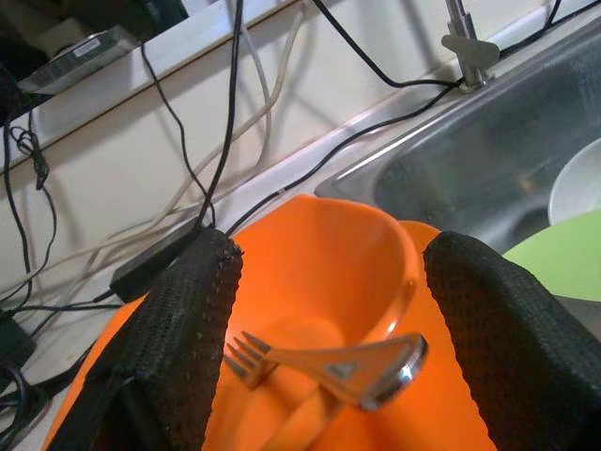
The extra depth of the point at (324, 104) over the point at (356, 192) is 11 cm.
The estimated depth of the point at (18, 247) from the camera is 50 cm.
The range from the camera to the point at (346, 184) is 44 cm.
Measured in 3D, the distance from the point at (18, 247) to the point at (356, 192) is 45 cm.
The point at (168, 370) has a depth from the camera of 6 cm.
